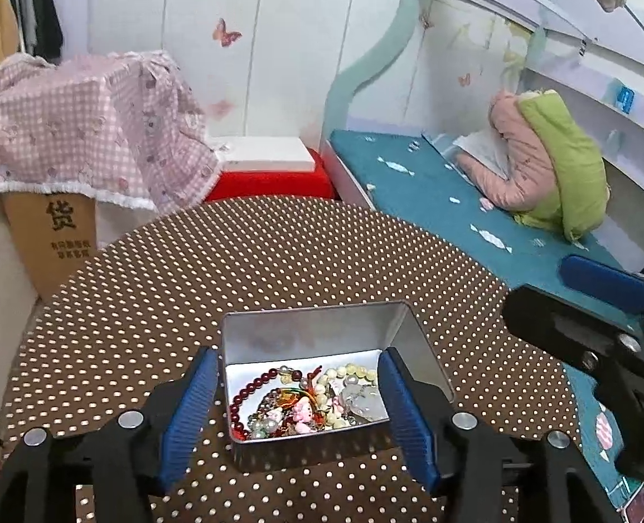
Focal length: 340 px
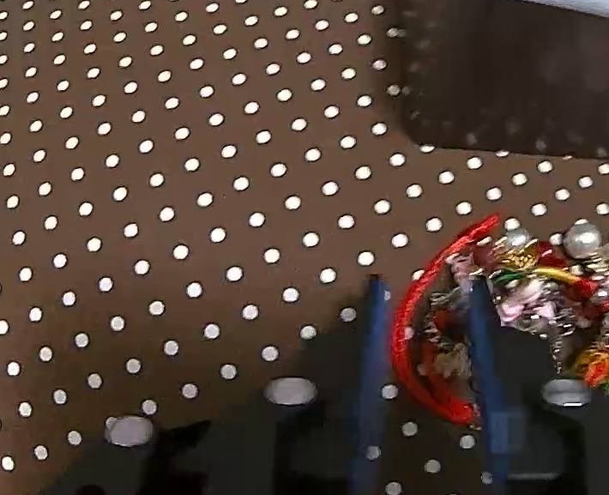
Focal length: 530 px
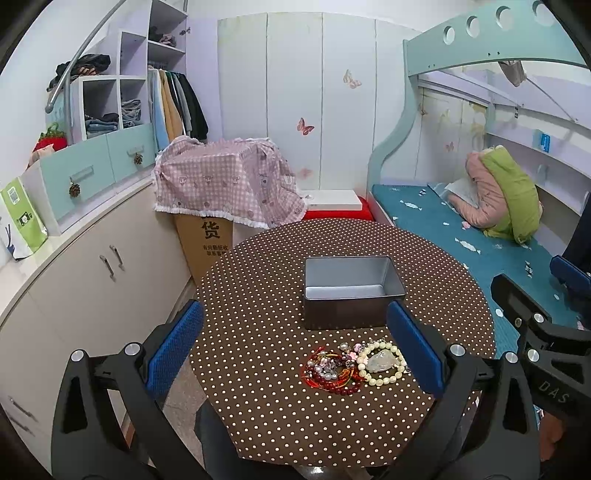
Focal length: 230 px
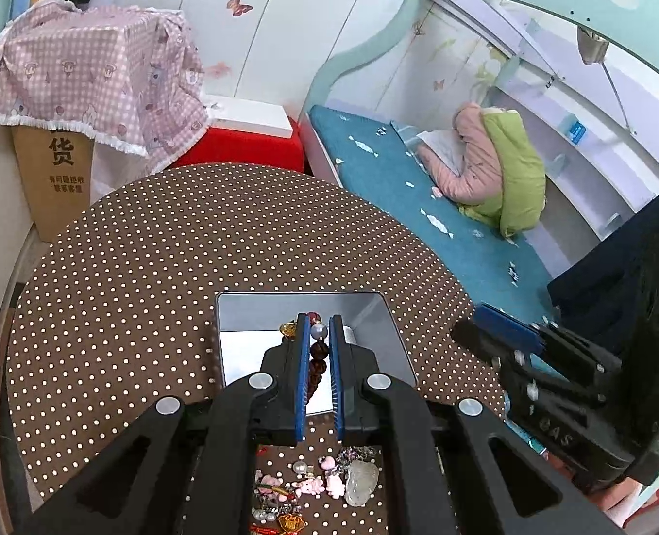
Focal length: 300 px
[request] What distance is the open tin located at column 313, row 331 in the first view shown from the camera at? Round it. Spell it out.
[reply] twenty-six centimetres
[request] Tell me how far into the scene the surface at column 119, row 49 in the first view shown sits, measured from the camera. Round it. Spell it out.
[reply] one hundred six centimetres
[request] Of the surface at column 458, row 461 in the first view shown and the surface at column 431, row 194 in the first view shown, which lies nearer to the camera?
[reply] the surface at column 458, row 461 in the first view shown
